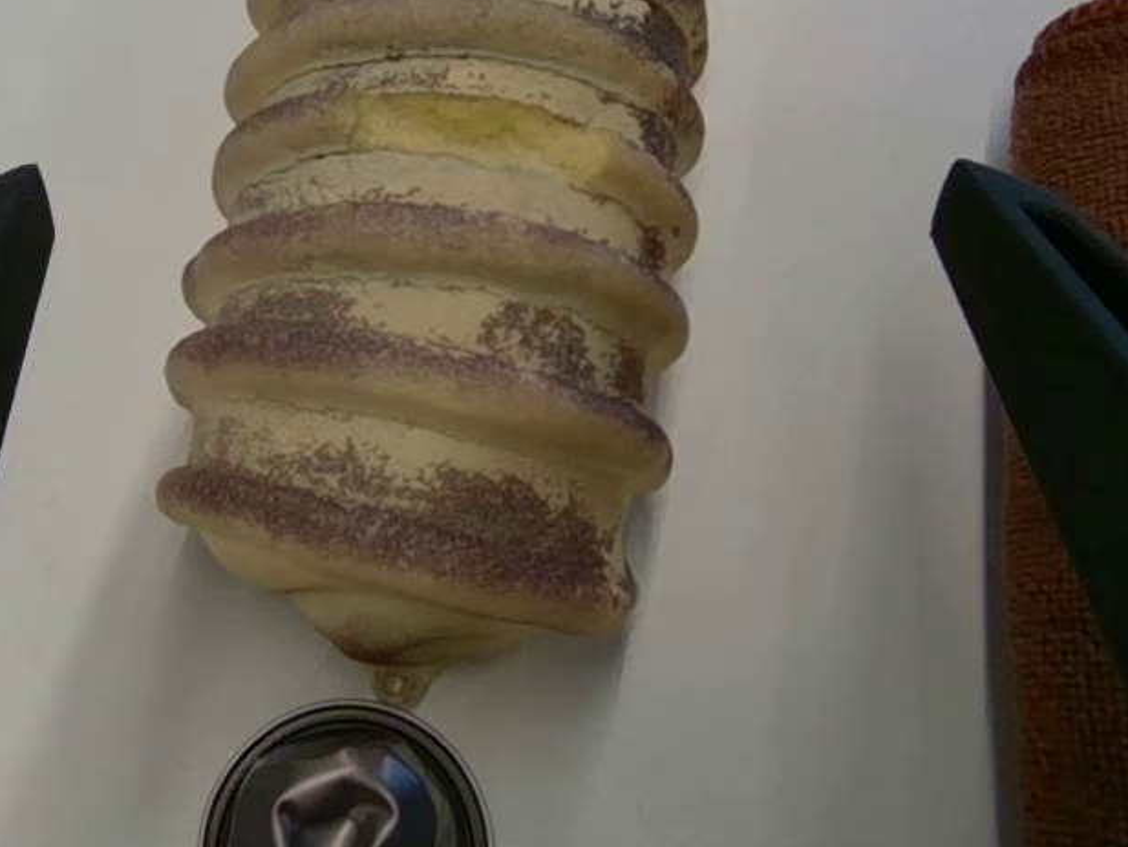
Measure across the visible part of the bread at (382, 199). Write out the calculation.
Real span ~ 6.7 cm
Edge pixels: (212, 169), (690, 255)
Apparent span = sqrt((690 - 212)**2 + (255 - 169)**2) = 486 px
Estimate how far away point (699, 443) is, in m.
0.175
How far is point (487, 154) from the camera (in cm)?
15.5
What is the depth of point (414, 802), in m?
0.127
